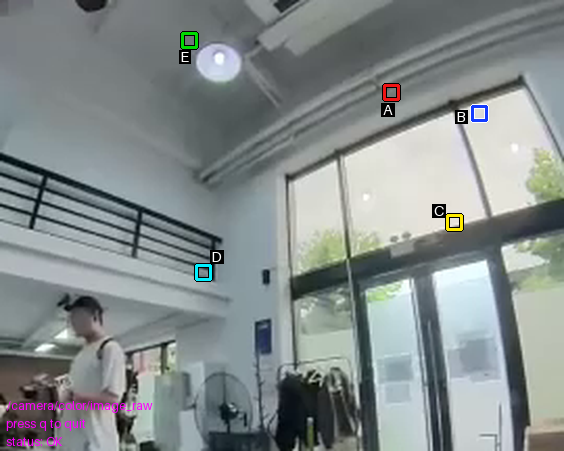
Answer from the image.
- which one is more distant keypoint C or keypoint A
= keypoint A
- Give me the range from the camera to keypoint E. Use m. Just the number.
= 4.25
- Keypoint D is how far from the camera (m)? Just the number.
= 4.56
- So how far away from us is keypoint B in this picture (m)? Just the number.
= 3.35
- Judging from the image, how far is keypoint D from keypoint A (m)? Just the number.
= 3.46
